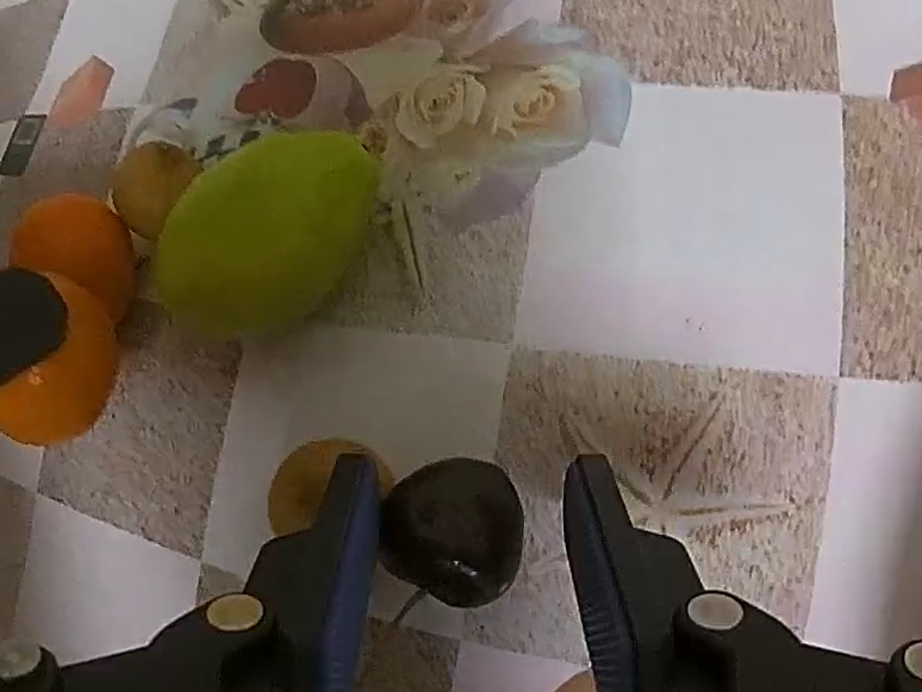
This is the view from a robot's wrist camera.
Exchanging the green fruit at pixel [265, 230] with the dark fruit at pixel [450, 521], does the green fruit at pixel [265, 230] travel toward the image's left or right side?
right
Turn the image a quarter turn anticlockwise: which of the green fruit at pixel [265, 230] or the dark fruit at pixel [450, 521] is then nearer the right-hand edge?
the dark fruit
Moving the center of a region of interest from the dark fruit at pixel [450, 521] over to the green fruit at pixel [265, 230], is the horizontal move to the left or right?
left
